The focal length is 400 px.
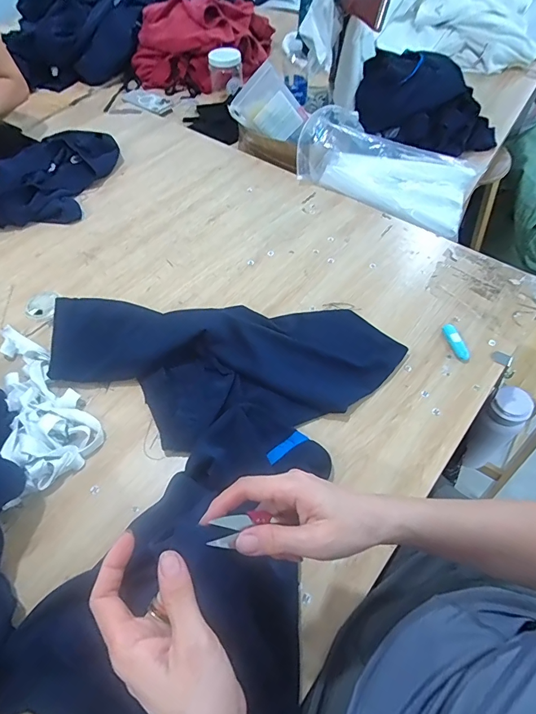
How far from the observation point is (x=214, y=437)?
20.61 inches

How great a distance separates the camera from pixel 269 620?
0.444 metres

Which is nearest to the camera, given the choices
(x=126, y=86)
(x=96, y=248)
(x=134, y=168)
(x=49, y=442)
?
(x=49, y=442)

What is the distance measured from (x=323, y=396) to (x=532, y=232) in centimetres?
117.5

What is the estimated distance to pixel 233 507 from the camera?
29.9cm

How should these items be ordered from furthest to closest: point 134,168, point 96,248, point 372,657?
point 134,168, point 96,248, point 372,657

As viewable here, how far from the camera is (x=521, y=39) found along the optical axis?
43.44 inches

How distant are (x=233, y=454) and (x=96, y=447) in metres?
0.207

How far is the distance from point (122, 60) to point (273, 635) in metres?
1.507

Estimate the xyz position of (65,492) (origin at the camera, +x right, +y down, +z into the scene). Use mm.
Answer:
(-275, 184, 545)

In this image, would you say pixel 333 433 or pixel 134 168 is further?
pixel 134 168

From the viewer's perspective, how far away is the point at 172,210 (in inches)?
33.70

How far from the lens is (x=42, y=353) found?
2.126 ft

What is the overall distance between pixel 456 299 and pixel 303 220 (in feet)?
1.113

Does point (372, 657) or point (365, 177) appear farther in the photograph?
point (365, 177)

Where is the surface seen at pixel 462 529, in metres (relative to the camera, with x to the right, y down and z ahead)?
(0.155, 0.138, 0.320)

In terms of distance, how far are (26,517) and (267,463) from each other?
32.4 centimetres

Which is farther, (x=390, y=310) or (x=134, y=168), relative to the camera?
(x=134, y=168)

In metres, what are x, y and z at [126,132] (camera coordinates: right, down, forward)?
(-0.371, -0.591, 1.052)

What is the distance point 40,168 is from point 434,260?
0.868 meters

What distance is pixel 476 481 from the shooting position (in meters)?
1.197

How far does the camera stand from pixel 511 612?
36.3 cm

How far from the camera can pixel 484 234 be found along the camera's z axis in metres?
1.371
